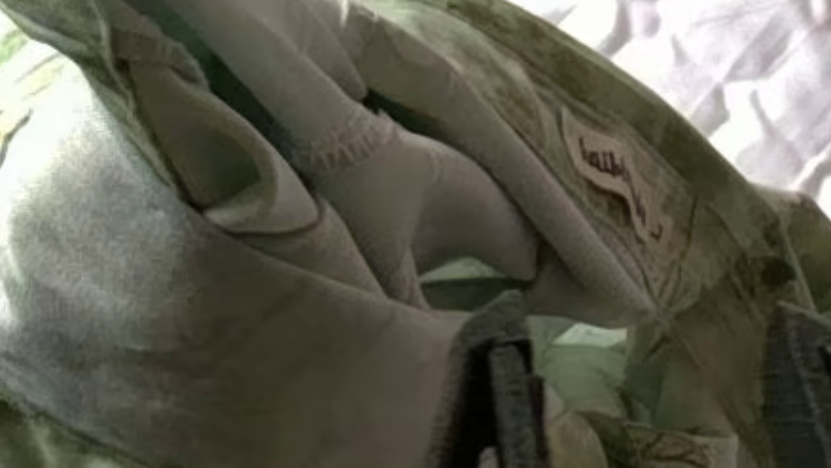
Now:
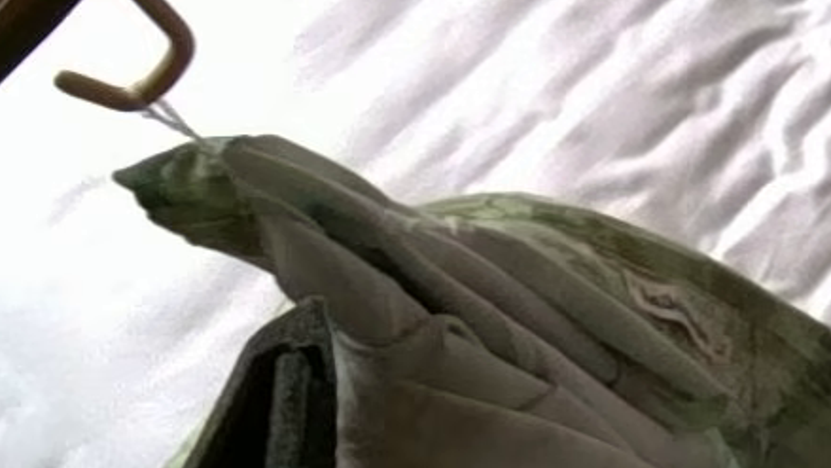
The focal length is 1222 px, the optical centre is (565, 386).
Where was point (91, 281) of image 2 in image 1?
out of view
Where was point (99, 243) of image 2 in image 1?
out of view
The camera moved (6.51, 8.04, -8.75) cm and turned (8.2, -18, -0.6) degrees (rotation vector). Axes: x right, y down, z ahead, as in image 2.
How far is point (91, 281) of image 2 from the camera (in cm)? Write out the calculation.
In image 1: out of view, so can't triangulate
Estimated depth ≈ 76.1 cm
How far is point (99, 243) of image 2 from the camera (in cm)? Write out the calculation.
In image 1: out of view, so can't triangulate
Estimated depth ≈ 77.0 cm
